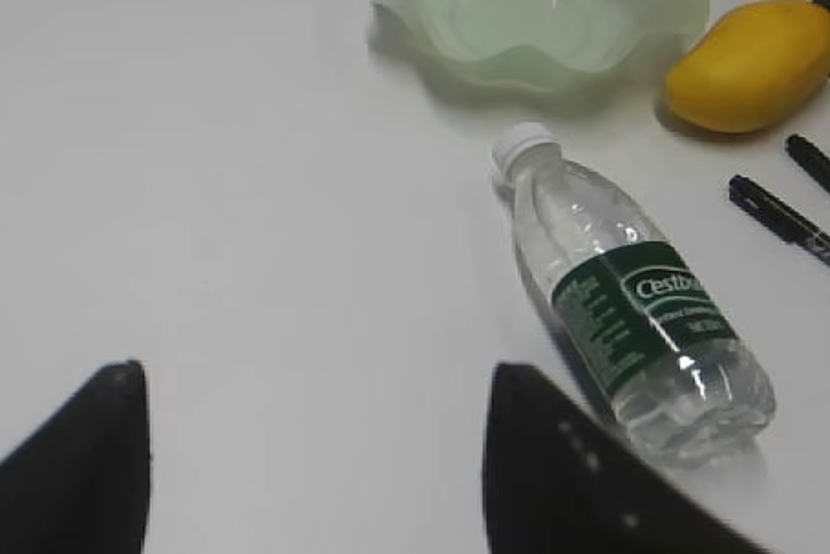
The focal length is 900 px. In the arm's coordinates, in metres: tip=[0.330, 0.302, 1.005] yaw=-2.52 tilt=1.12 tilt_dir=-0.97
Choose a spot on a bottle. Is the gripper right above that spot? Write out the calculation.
Bottle: pixel (627, 298)
Spot straight below the gripper: below the picture
Gap right in the picture: about 0.141 m
Gap up in the picture: about 0.166 m
Picture right, in the arm's axes = (cos(yaw), sin(yaw)) = (cos(-2.52), sin(-2.52)) = (-0.813, -0.582)
Picture up, in the arm's axes = (-sin(yaw), cos(yaw)) = (0.582, -0.813)
Move = gap right * picture right + gap up * picture up = 0.141 * (-0.813, -0.582) + 0.166 * (0.582, -0.813) = (-0.018, -0.217) m
Target = tip + move = (0.330, 0.302) + (-0.018, -0.217) = (0.312, 0.085) m
Distance to move = sqrt((-0.018)^2 + (-0.217)^2) = 0.218 m
Lined up (within 0.02 m)? 0.218 >= 0.02, so no
